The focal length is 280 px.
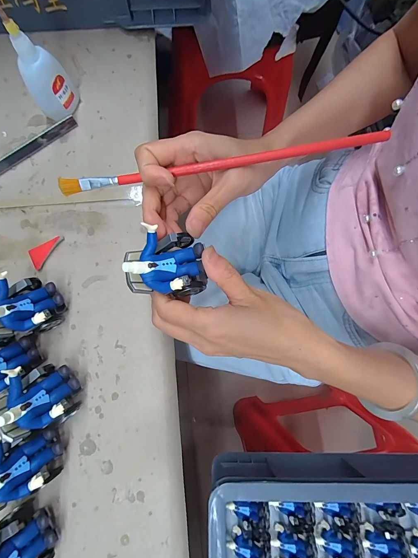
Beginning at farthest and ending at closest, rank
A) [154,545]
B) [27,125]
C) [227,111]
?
[227,111] → [27,125] → [154,545]

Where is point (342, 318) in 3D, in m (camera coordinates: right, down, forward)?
(0.160, 0.047, 0.342)

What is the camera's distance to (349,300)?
317 millimetres

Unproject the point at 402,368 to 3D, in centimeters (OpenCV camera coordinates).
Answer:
(16.5, 7.6, 24.4)

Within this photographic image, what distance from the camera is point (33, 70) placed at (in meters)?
0.263

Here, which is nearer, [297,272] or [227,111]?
[297,272]

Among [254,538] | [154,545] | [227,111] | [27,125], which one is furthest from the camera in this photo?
[227,111]

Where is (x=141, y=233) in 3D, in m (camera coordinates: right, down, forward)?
(-0.068, -0.046, 0.288)

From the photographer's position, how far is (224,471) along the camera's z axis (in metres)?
0.432

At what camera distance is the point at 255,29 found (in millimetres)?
500

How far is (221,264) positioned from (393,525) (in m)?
0.508

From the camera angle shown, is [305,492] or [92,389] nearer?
[92,389]

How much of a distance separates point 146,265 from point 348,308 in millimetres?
236

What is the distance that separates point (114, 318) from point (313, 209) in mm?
264

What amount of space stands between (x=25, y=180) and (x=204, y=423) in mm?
912

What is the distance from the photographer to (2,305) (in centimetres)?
22.6

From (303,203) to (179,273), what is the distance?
234 mm

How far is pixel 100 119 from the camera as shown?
318 millimetres

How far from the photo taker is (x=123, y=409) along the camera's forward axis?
256mm

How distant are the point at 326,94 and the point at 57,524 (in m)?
0.464

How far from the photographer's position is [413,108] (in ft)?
0.724

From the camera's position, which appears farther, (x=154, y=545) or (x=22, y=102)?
(x=22, y=102)

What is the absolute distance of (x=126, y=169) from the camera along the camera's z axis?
30.6cm
